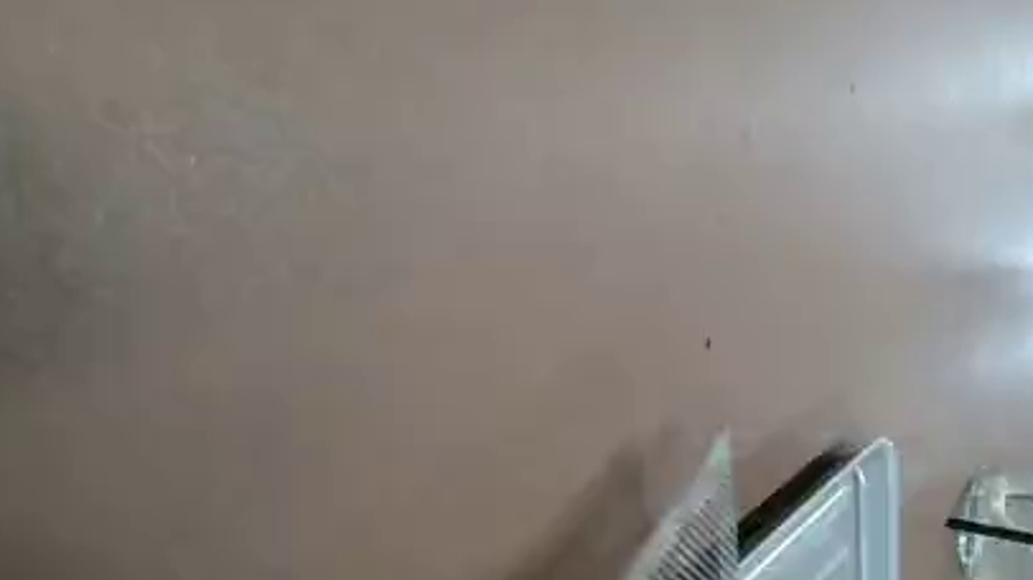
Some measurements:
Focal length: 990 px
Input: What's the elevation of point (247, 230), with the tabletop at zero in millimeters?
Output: 0mm
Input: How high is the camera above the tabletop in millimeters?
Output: 126mm
